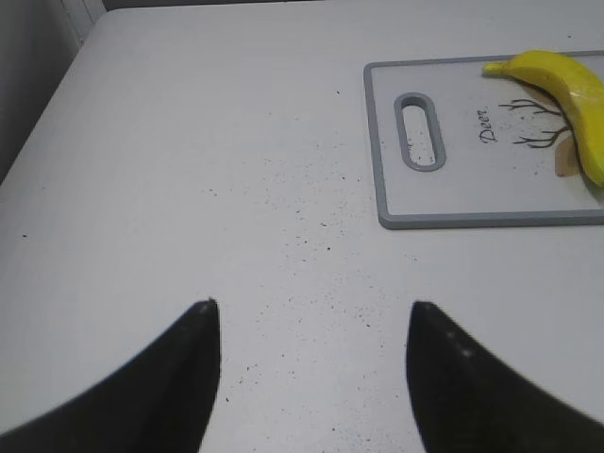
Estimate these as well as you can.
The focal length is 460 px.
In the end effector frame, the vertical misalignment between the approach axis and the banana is three centimetres up.
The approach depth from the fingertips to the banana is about thirty-five centimetres.
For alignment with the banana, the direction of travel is right.
